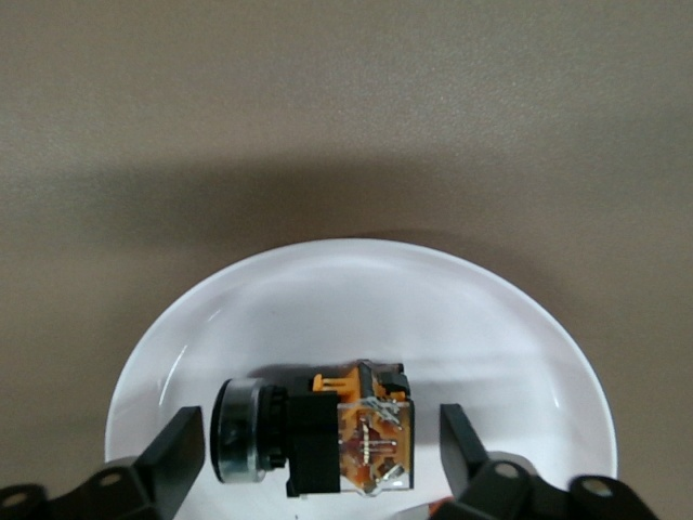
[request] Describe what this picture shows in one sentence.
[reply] A black and orange switch-like part with a clear housing and a silver ring is seen above a white plate on a plain brownish surface, with a black gripper jaw on either side.
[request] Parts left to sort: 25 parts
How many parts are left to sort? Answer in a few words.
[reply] 25 parts
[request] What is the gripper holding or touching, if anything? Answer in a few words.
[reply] Nothing; its jaws are open.
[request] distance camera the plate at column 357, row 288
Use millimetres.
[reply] The plate at column 357, row 288 sits about 148 mm away.
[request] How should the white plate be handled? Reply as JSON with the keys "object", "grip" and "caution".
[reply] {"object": "white plate", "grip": "hold it by the rim and keep it level", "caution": "its glossy surface may be slippery and it could break, so don't squeeze hard or drop it"}
